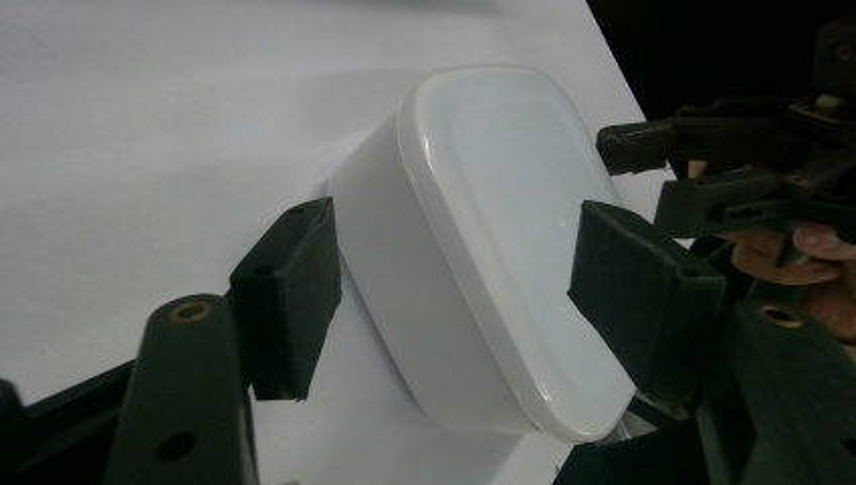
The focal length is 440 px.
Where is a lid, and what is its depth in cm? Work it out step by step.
Position in the image: (503, 164)
Endpoints: (456, 68), (620, 413)
Span in the image = sqrt((620 - 456)**2 + (413 - 68)**2) = 382 px
Real span ~ 12.3 cm
Depth = focal length * real span / span in the image = 440 * 12.3 / 382 = 14.2 cm
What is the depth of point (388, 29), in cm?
23.2
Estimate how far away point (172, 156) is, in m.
0.14
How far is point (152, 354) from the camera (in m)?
0.06
